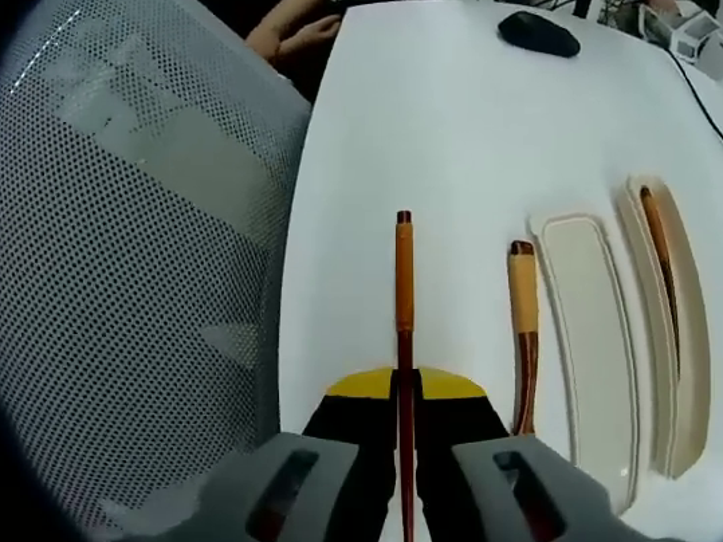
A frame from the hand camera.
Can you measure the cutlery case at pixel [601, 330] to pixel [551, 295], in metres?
0.044m
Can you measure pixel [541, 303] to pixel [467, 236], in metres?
0.061m
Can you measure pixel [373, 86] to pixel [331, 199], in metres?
0.122m
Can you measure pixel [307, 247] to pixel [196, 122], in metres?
0.119m
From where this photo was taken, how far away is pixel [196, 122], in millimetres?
149mm
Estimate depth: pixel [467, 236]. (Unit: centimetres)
16.3cm
